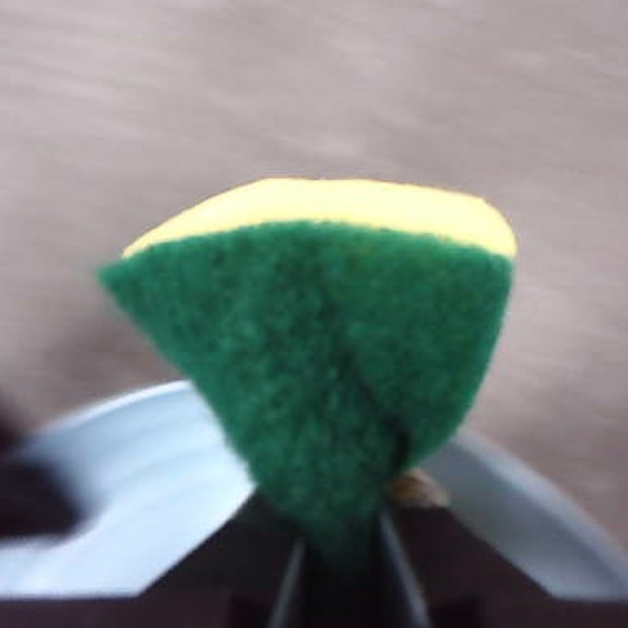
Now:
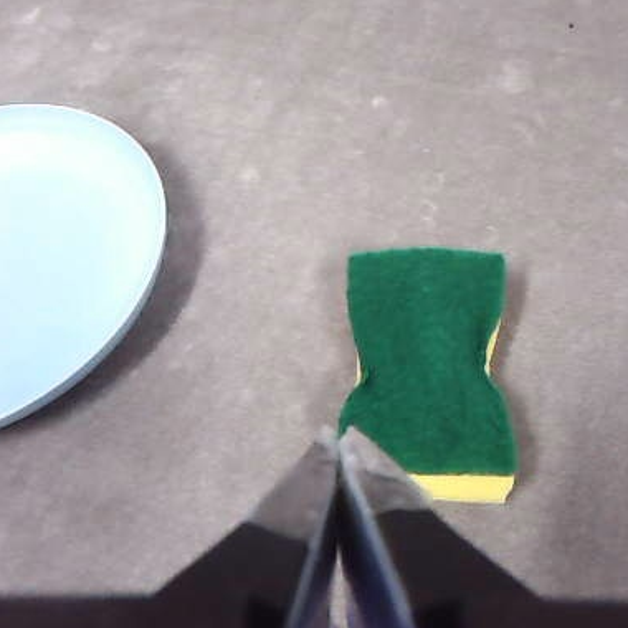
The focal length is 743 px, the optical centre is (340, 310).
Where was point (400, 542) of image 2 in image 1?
on the gripper
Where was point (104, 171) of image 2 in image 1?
hidden
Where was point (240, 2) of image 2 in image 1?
[605, 192]
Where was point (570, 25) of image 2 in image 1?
out of view
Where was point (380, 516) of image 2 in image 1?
on the gripper
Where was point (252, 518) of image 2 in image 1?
on the gripper
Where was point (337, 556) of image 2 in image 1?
on the gripper
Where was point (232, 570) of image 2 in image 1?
on the gripper
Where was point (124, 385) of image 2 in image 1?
out of view
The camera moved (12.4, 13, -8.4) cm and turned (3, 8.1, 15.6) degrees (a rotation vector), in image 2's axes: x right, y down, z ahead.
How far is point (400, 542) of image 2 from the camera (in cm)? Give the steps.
In image 1: it moves with the camera, so can't triangulate
Depth ≈ 9.1 cm
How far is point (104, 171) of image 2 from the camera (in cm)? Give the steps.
In image 1: hidden, so can't triangulate
Depth ≈ 38.9 cm
